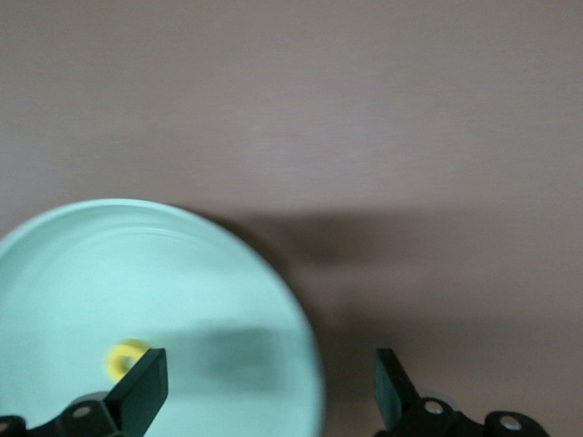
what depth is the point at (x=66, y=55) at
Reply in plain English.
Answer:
About 0.195 metres.
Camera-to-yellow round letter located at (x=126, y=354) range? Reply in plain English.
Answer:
Around 0.199 metres.
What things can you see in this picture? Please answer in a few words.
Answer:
A plate, a yellow ring-shaped object, gripper fingers and a plain surface
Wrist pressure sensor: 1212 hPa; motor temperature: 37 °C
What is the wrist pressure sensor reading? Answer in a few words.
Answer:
1212 hPa
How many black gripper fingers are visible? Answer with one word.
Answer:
Two
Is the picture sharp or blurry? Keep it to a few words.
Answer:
Slightly blurry
